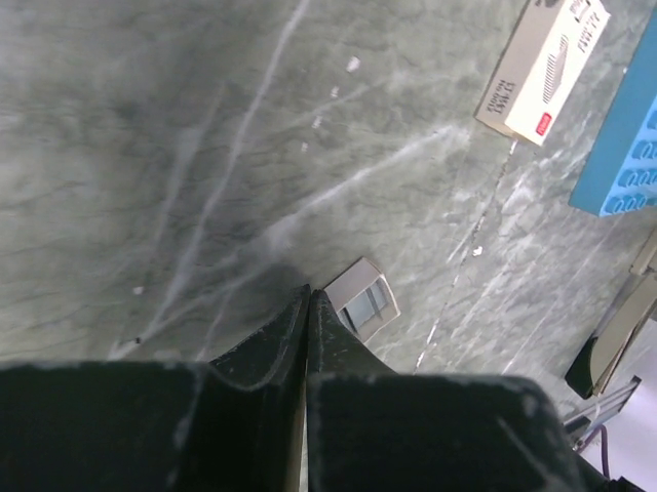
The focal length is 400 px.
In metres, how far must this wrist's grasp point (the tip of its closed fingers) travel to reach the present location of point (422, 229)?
0.062

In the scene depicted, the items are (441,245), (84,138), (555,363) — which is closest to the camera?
(84,138)

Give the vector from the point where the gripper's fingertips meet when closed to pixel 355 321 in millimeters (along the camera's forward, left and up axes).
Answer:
(26, -18, -14)

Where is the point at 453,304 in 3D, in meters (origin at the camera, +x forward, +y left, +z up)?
(0.224, -0.070, -0.031)

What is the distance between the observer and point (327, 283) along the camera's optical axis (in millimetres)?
163

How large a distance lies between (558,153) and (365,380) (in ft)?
0.727

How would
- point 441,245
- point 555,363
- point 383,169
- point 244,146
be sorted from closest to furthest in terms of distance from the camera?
point 244,146
point 383,169
point 441,245
point 555,363

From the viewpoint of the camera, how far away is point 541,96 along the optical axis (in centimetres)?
15.3

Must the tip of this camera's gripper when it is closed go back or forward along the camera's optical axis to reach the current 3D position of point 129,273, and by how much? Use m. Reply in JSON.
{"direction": "back", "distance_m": 0.033}

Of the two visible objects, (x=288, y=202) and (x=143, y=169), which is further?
(x=288, y=202)

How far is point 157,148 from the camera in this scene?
0.105m

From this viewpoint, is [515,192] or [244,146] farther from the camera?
[515,192]

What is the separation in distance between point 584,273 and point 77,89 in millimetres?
343

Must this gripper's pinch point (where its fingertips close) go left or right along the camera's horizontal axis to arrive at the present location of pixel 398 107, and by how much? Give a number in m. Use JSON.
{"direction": "right", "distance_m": 0.031}

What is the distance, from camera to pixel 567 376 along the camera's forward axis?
41.4cm

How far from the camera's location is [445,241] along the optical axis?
0.628 ft

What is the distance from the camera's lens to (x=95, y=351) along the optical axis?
0.402ft

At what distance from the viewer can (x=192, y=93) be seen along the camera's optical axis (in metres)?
0.103

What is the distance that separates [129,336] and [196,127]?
6.9cm

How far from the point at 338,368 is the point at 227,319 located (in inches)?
3.00

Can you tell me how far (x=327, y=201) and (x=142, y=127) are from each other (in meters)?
0.065

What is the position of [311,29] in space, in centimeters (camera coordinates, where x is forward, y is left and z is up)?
(11.1, 0.4, 6.1)

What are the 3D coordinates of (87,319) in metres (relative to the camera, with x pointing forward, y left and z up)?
(0.116, 0.070, -0.021)

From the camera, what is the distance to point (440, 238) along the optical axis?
0.620ft

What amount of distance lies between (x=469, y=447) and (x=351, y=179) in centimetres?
12.1

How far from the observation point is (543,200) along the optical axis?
224 mm
